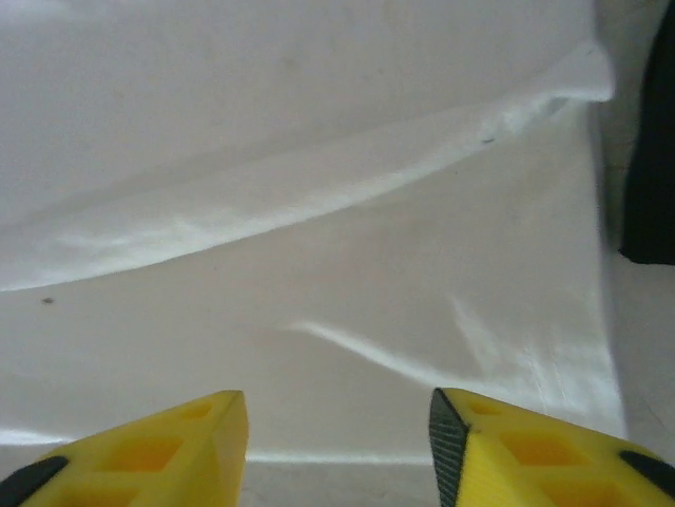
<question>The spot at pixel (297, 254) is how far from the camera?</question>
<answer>It's roughly 0.154 m from the lens.</answer>
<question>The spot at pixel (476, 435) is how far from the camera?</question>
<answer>It's roughly 0.069 m from the lens.</answer>
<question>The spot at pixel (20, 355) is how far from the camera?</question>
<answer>It's roughly 0.213 m from the lens.</answer>
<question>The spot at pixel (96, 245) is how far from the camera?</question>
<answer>It's roughly 0.185 m from the lens.</answer>
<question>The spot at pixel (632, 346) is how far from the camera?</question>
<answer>It's roughly 0.122 m from the lens.</answer>
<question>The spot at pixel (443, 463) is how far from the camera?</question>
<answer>It's roughly 0.086 m from the lens.</answer>
